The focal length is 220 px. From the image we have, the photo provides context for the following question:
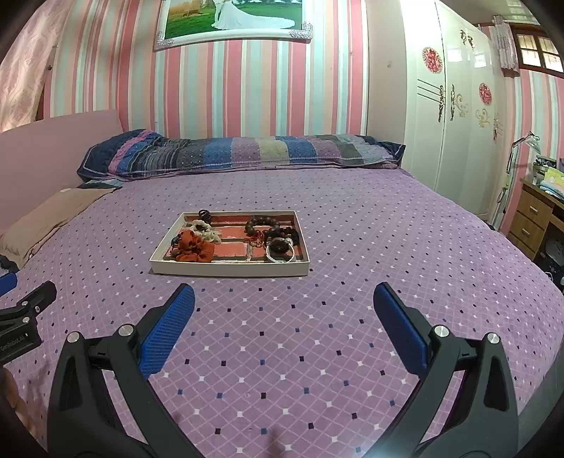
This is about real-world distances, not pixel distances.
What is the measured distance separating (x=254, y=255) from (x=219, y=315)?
18.3 cm

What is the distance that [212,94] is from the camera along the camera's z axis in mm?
1519

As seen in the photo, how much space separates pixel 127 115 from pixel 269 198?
1.775 meters

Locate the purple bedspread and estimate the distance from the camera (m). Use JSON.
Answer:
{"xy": [352, 197], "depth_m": 0.815}

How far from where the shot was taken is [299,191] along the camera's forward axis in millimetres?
868

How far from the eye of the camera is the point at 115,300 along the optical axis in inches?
12.42

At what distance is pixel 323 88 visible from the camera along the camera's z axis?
1586 millimetres

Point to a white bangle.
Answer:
(280, 254)

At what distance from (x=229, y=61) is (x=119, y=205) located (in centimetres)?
145.9

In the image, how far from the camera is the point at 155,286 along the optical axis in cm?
36.8

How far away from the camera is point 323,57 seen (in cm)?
145.0

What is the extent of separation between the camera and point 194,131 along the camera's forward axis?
5.377ft

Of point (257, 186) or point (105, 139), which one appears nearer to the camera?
point (257, 186)

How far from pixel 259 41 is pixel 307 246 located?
5.873 ft

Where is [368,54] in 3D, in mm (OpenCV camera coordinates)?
(801, -1563, 1434)

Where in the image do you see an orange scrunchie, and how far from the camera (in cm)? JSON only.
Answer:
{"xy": [194, 249], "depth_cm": 44.6}

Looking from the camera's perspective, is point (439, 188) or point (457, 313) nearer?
point (457, 313)

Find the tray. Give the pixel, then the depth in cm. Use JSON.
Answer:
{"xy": [229, 269], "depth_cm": 40.7}

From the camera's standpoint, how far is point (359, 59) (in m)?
1.462

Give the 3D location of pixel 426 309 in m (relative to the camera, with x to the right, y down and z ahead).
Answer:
(0.267, 0.158, 0.314)

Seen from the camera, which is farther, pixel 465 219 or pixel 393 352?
pixel 465 219
